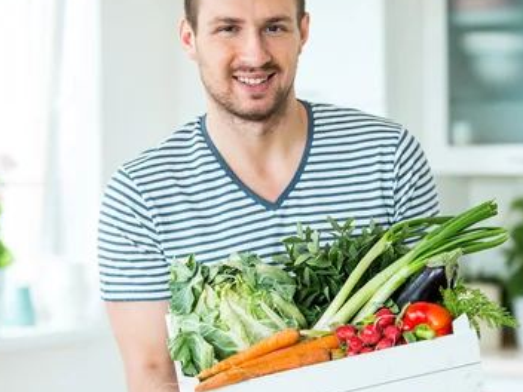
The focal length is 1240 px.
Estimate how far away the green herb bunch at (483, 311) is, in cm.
162.8
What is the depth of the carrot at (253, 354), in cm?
155.6
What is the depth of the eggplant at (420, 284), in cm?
162.6
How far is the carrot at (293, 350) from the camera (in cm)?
157.5
